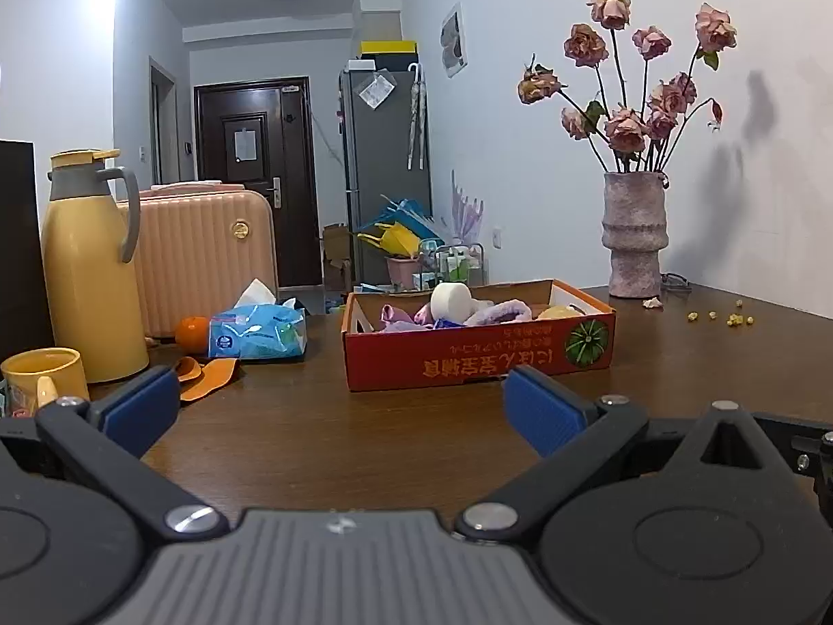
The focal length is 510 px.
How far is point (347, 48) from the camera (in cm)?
497.6
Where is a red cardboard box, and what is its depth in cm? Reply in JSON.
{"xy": [476, 359], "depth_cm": 56.0}
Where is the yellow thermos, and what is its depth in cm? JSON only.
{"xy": [90, 267], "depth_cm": 60.6}
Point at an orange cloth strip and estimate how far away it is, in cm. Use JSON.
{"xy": [209, 378], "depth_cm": 62.5}
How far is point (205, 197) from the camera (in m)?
0.792
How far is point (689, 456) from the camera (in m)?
0.066
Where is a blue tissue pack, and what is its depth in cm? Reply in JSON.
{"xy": [257, 332], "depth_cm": 69.1}
